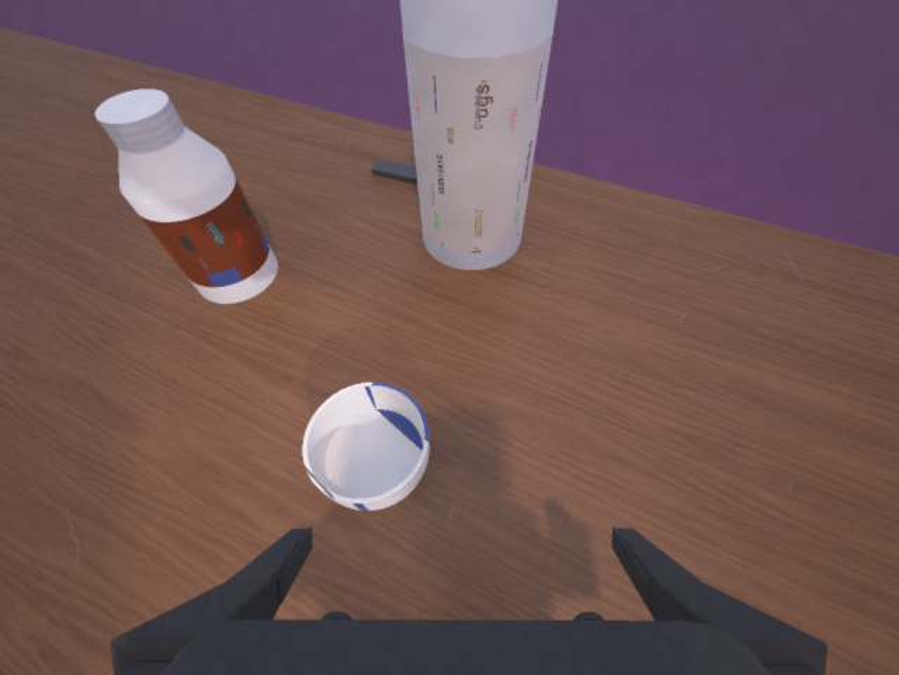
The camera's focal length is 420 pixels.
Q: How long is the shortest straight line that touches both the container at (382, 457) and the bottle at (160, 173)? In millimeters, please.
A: about 108 mm
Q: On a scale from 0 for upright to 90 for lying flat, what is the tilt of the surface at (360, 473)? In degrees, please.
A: about 90°
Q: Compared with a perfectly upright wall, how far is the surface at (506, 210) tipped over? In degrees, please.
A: about 0°
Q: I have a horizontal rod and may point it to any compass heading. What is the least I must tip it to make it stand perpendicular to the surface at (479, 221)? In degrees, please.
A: about 0°
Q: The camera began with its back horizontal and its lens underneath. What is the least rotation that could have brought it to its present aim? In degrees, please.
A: about 35°
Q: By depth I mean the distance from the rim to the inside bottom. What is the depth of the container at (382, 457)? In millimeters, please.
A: about 21 mm
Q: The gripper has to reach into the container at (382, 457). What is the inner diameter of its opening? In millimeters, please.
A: about 50 mm
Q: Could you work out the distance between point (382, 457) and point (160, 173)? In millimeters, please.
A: about 166 mm
